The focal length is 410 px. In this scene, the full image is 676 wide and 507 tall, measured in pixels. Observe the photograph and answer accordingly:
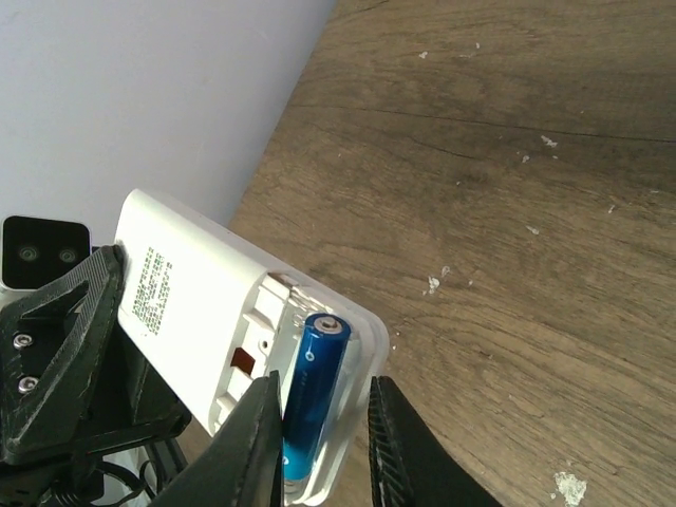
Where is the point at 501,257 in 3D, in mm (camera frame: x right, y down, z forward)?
(124, 3, 308)

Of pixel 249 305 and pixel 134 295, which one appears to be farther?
pixel 134 295

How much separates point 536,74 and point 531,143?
6.3cm

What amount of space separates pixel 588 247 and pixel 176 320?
25.9 cm

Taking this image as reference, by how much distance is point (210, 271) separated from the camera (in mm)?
119

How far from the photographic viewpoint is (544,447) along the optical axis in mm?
253

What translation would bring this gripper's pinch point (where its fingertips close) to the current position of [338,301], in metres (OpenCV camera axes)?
(-0.001, -0.022, 0.008)

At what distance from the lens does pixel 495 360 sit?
288 millimetres

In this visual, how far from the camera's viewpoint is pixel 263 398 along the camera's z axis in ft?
0.26

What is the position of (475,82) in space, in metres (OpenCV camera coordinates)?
(0.127, -0.155, 0.372)

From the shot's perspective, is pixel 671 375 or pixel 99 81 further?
pixel 99 81

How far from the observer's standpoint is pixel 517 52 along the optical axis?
0.35m

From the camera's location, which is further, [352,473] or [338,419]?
[352,473]

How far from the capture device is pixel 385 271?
1.241 feet

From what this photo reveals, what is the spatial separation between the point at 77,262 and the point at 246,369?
0.570 feet

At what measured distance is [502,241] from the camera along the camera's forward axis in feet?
1.02

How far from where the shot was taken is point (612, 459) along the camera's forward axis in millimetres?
230

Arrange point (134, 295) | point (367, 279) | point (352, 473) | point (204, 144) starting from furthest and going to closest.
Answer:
point (204, 144) > point (367, 279) > point (352, 473) > point (134, 295)

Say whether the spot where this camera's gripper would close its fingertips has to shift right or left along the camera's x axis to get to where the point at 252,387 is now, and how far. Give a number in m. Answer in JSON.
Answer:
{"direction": "left", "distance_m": 0.019}

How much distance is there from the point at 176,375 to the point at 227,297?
3.5cm

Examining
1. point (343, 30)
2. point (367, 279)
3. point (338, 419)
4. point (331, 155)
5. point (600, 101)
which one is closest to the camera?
point (338, 419)

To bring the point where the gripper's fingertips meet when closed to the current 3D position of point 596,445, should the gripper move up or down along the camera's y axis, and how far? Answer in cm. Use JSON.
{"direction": "down", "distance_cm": 7.7}

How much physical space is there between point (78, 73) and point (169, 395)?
45.4 centimetres

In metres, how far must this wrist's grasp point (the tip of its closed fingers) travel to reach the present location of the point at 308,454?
0.01

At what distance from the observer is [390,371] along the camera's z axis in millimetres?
343

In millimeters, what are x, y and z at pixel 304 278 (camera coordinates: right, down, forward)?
(-9, 7, 113)
